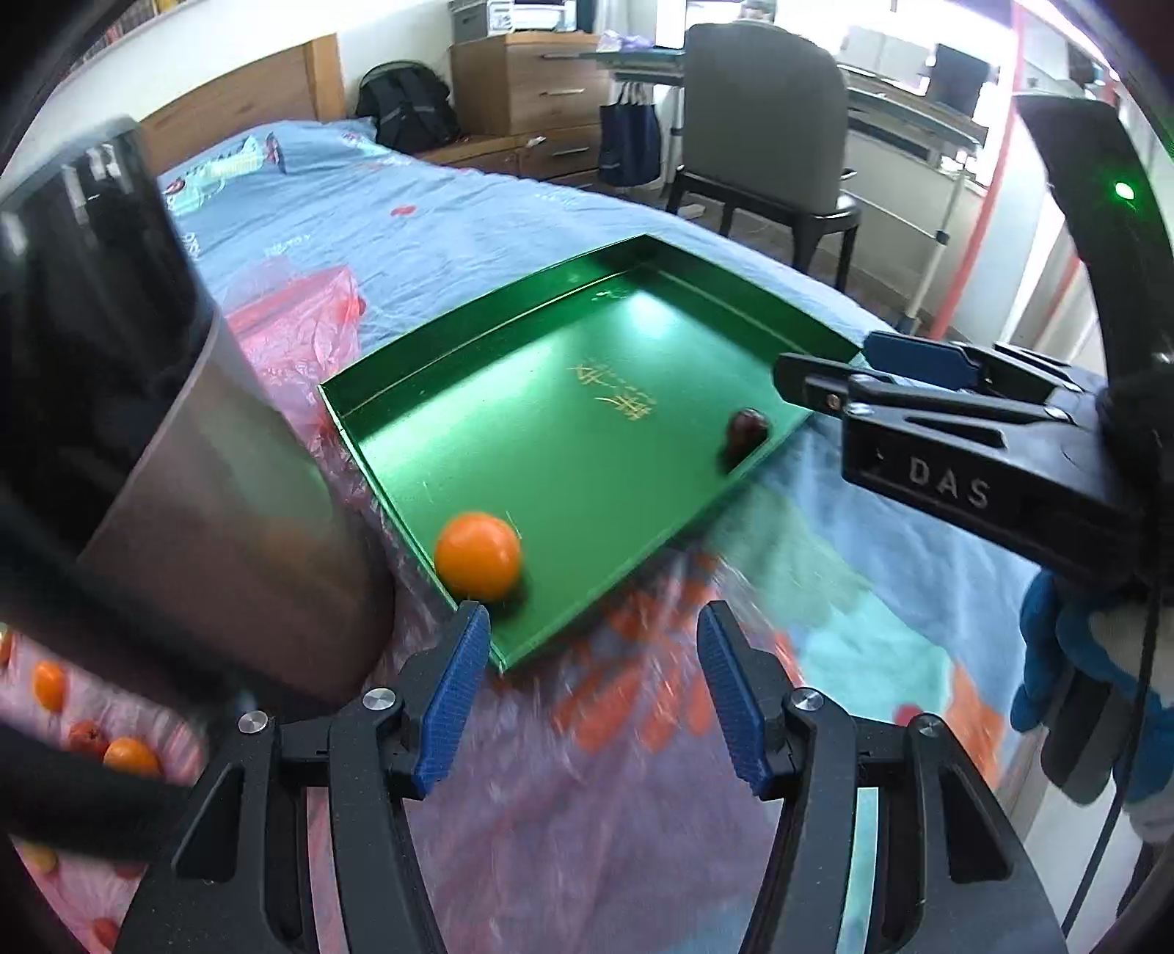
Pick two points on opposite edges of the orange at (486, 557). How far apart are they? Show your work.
Real span ~ 3.9 cm
Edge pixels: (434, 550), (523, 563)
Span in pixels = sqrt((523 - 434)**2 + (563 - 550)**2) = 90 px
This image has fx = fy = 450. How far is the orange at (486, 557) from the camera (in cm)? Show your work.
Depth = focal length * real span / span in pixels = 450 * 3.9 / 90 = 19.5 cm
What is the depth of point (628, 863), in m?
0.132
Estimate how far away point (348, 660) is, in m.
0.163
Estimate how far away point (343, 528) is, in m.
0.172
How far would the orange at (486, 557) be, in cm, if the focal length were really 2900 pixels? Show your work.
Depth = focal length * real span / span in pixels = 2900 * 3.9 / 90 = 125.7 cm
